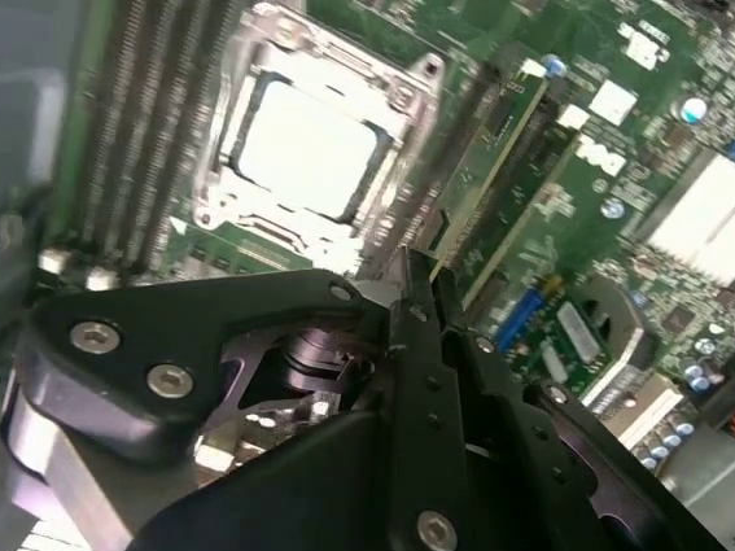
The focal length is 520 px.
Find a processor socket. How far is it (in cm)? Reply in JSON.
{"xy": [323, 126], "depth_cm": 19.2}
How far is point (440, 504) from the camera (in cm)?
7.0
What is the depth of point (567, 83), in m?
0.19
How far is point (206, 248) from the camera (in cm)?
22.4
